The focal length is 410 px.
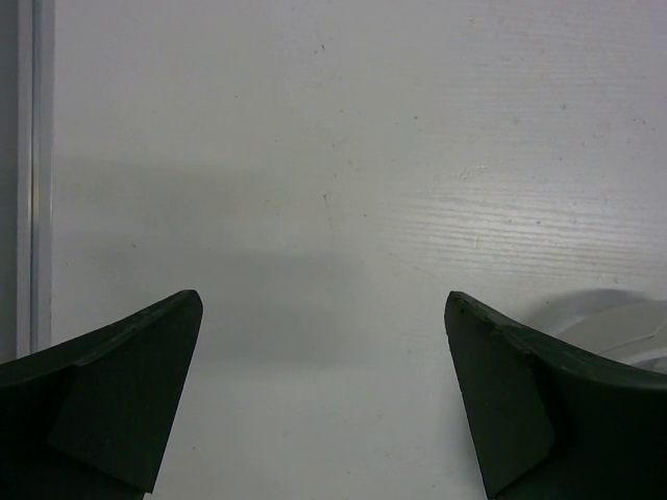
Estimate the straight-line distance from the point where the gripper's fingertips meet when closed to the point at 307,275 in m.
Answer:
0.12

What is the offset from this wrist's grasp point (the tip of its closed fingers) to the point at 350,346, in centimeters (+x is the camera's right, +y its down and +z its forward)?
(1.5, 4.3, 12.0)

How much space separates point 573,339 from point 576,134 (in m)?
0.13

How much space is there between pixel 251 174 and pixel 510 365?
20.8 cm

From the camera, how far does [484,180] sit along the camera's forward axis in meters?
0.26

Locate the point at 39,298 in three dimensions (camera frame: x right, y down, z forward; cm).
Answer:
(-20.6, 3.0, 27.8)

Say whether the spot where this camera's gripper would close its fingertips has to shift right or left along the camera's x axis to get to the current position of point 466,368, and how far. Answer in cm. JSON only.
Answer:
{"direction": "right", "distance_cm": 4.6}

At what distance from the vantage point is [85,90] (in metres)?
0.26

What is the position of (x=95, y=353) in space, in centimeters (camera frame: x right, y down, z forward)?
(-5.3, 2.2, 8.9)

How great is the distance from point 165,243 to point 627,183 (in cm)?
29.9

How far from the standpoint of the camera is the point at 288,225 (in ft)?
0.86

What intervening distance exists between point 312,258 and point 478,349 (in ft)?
0.53

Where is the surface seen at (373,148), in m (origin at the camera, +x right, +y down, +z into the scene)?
(0.024, -0.068, 0.257)

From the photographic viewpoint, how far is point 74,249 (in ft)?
0.89

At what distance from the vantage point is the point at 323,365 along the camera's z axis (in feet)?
0.89

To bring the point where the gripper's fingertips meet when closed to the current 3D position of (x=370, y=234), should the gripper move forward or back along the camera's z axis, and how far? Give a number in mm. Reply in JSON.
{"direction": "forward", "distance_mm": 113}

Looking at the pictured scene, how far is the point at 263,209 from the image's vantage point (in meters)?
0.26

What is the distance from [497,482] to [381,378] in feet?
0.56

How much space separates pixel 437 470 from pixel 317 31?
298 millimetres

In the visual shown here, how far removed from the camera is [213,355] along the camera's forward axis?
27.3 centimetres

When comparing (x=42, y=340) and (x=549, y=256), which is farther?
(x=42, y=340)

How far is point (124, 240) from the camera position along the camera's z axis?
26.8 centimetres

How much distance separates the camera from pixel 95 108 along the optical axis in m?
0.26

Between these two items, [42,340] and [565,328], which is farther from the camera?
[42,340]

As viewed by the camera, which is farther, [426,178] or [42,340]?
[42,340]
